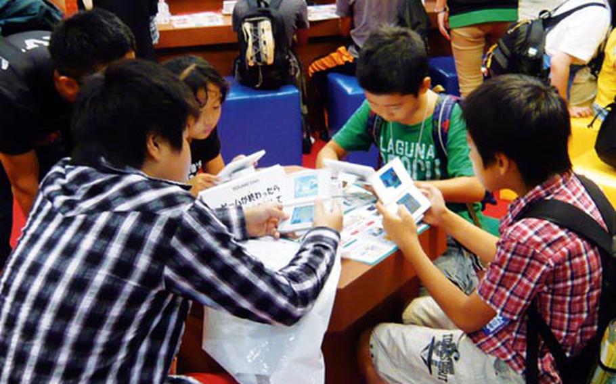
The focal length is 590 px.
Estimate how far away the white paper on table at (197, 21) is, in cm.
392.2
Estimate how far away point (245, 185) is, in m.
1.393
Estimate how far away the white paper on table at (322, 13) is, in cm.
407.0
